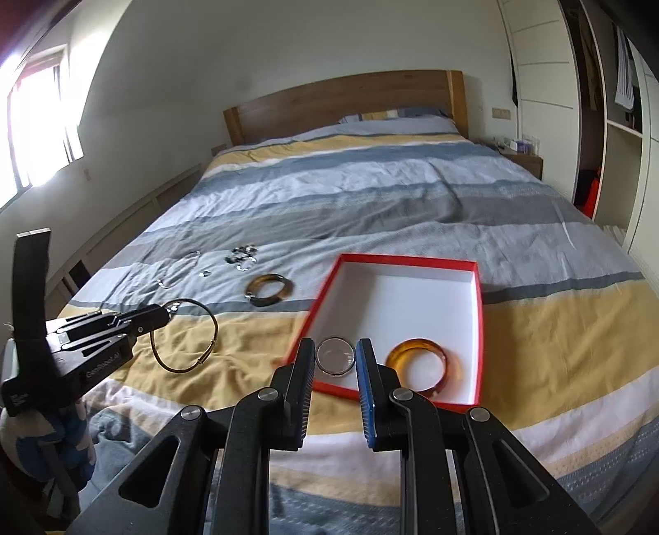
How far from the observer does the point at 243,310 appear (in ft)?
1.26

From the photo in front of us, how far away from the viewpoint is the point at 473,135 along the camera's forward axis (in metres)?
1.52

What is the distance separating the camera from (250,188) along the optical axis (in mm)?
979

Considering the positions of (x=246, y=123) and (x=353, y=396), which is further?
(x=246, y=123)

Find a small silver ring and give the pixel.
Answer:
(336, 356)

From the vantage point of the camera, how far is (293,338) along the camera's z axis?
326mm

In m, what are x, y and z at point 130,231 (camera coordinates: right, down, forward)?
(-1.414, -0.340, 1.306)

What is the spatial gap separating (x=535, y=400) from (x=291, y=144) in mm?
1643

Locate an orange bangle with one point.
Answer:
[424,364]

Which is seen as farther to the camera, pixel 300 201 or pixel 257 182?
pixel 257 182

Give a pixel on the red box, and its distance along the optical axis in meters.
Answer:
(478, 313), 0.262 meters

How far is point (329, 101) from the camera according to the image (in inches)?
59.04

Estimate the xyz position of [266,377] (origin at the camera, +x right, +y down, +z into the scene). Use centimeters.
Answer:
(-8.2, 11.5, 27.9)

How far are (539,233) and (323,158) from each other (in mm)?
1002

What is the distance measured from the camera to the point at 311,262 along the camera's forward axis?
0.46 meters

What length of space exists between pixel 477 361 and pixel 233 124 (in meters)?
2.20

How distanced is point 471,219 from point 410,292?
0.804 ft

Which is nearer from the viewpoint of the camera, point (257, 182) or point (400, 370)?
point (400, 370)

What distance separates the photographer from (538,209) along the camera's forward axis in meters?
0.44

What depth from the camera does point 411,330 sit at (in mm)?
304
